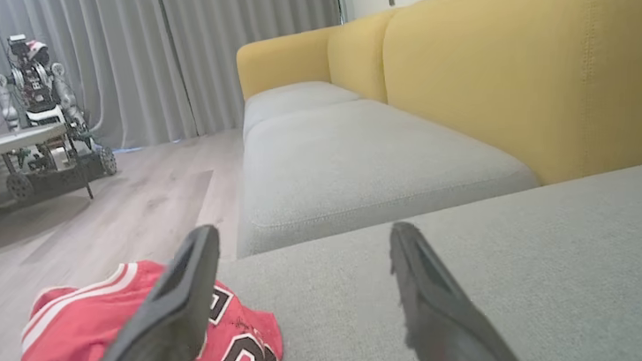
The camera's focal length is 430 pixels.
**what depth is the spot at pixel x=429, y=94 at
Roughly is fine.**
Approximately 1.2 m

**Range to the spot at pixel x=625, y=348? Roughly is fine.**
Approximately 0.3 m

**what's the real distance the spot at pixel x=15, y=208 to the spot at pixel x=199, y=33
Roughly is fine.**
Approximately 1.8 m

**Between the spot at pixel x=12, y=157 and the spot at pixel x=210, y=112, how much farther out is the latter? Roughly is fine.**
Approximately 0.9 m

**I wonder if the spot at pixel x=305, y=88 is further away from the camera than the spot at pixel x=199, y=33.**
No

